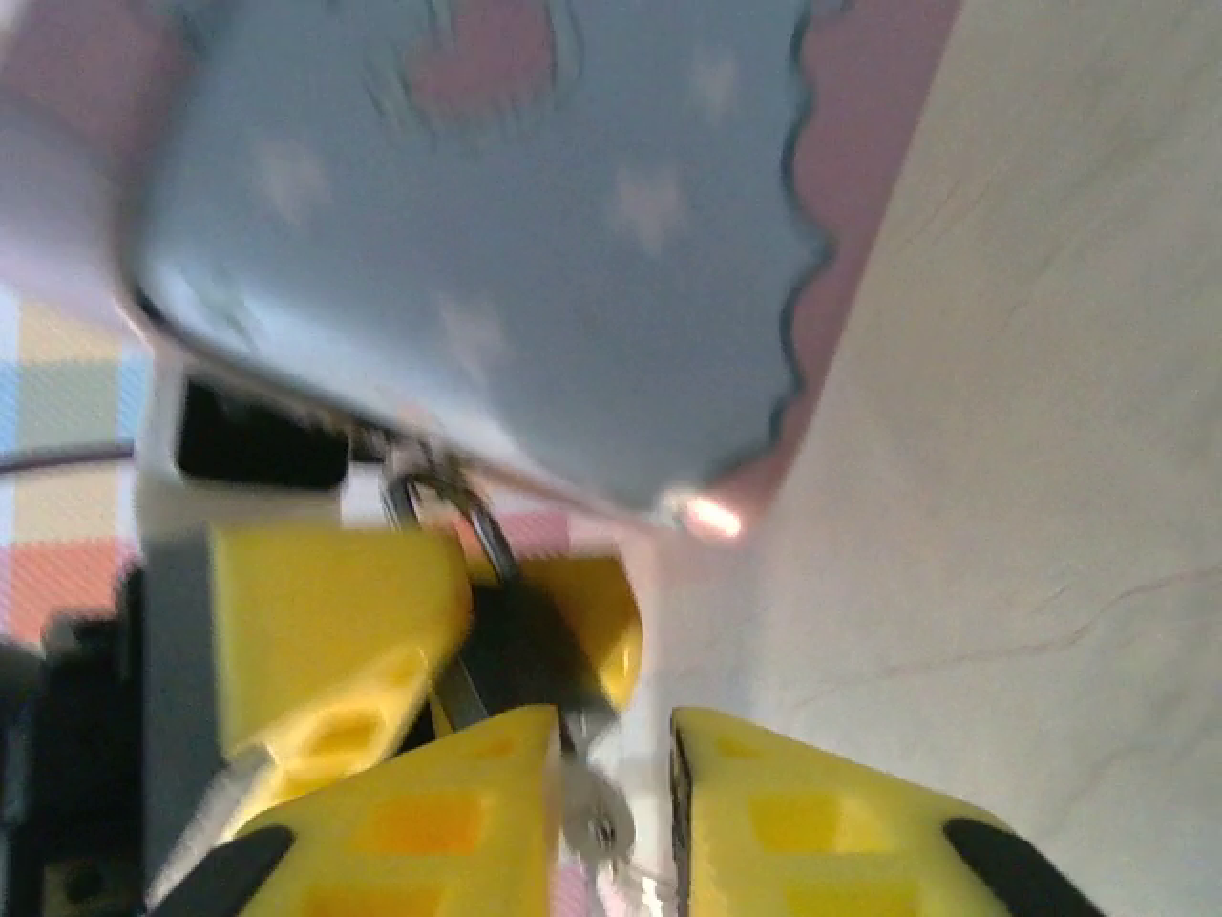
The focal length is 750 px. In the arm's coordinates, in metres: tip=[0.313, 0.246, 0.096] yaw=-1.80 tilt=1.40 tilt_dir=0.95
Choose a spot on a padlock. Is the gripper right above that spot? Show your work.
Padlock: pixel (512, 644)
Where the gripper would land: (1182, 688)
Gap right in the picture ≈ -0.019 m
Gap up in the picture ≈ 0.008 m
Picture right, in the arm's axes = (cos(yaw), sin(yaw)) = (cos(-1.80), sin(-1.80)) = (-0.227, -0.974)
Picture up, in the arm's axes = (-sin(yaw), cos(yaw)) = (0.974, -0.227)
Move = gap right × picture right + gap up × picture up = -0.019 × (-0.227, -0.974) + 0.008 × (0.974, -0.227) = (0.012, 0.017) m
Target = tip + move = (0.313, 0.246) + (0.012, 0.017) = (0.325, 0.263) m
Length of the move = √(0.012² + 0.017²) = 0.021 m
Lined up (within 0.02 m)? 0.021 ≥ 0.02, so no
